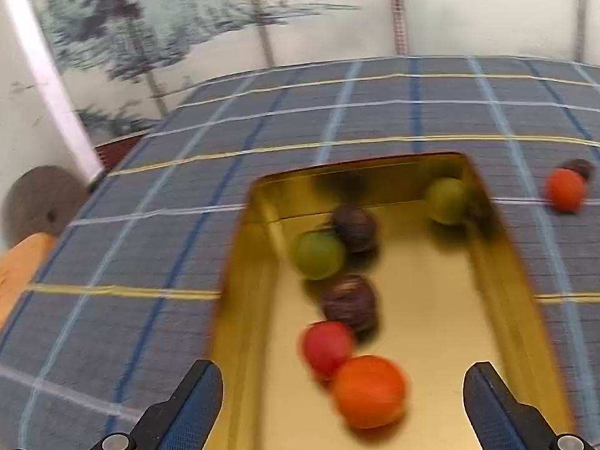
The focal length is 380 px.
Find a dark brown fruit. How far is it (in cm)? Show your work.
Position in the image: (351, 300)
Endpoints: (333, 285), (375, 327)
Span in the image = √((375 − 333)² + (327 − 285)²) = 59 px
Actual span ≈ 3.8 cm
Depth = focal length × actual span / span in the image = 380 × 3.8 / 59 = 24.5 cm
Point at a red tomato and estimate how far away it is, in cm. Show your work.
Position in the image: (327, 342)
Endpoints: (308, 364), (344, 324)
Span in the image = √((344 − 308)² + (364 − 324)²) = 54 px
Actual span ≈ 3.1 cm
Depth = focal length × actual span / span in the image = 380 × 3.1 / 54 = 21.8 cm
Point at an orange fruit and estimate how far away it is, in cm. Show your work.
Position in the image: (368, 384)
Endpoints: (334, 400), (405, 382)
Span in the image = √((405 − 334)² + (400 − 382)²) = 73 px
Actual span ≈ 3.7 cm
Depth = focal length × actual span / span in the image = 380 × 3.7 / 73 = 19.3 cm
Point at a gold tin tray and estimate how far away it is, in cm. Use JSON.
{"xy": [455, 297], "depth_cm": 24.9}
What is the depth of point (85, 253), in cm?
35.8
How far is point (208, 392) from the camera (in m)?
0.10
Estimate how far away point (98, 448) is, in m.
0.07
